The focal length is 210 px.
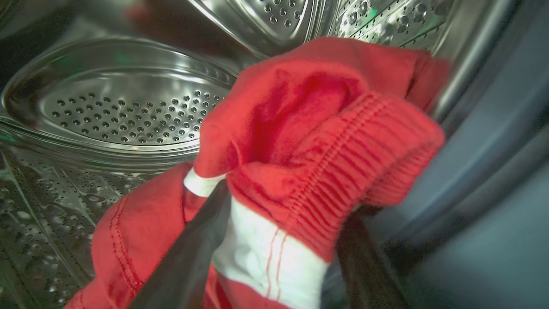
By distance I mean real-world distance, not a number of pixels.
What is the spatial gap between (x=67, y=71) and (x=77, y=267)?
0.243 meters

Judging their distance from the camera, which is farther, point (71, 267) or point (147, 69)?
point (147, 69)

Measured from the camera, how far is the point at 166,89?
1.026 ft

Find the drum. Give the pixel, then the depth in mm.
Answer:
(120, 111), 307 mm

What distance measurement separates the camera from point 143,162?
346 millimetres

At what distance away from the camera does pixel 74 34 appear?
0.234 meters

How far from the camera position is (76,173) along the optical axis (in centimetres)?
28.3

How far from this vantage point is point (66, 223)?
0.234m

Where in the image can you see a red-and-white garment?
[308,120]

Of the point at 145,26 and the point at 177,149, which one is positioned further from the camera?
the point at 177,149

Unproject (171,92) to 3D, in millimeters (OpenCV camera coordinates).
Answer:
(-157, -111, 316)

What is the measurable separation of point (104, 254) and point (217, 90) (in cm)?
27.0

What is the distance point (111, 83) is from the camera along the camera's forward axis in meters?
0.288

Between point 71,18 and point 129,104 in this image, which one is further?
point 129,104

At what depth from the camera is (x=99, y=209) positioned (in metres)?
0.268

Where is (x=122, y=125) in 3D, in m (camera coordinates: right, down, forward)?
(-0.234, -0.060, 0.318)

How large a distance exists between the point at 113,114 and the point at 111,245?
0.899ft

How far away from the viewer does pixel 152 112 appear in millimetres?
324

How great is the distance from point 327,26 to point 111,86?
1.015 ft
